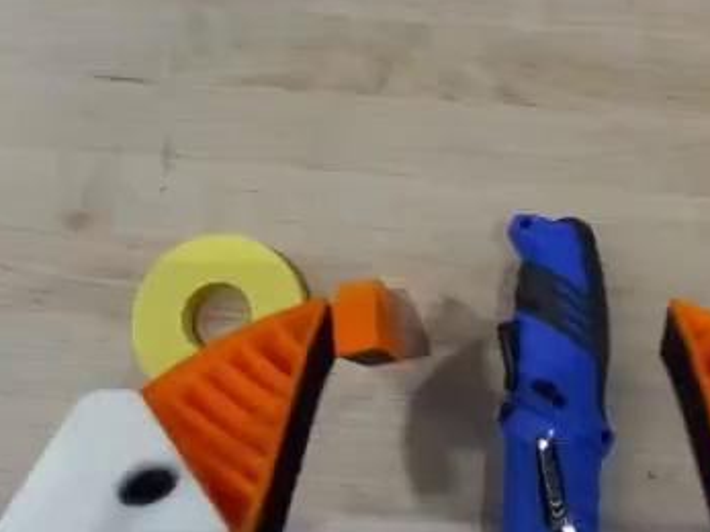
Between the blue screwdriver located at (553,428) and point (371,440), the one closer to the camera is the blue screwdriver located at (553,428).
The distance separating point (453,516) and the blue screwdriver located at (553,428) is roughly 0.079 meters.
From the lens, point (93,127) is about 0.454 meters away.
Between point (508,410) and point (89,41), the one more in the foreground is point (508,410).
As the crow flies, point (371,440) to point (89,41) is 0.282 meters.
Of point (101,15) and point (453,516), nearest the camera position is point (453,516).
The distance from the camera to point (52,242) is 0.445 meters.
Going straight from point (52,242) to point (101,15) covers 0.136 meters.
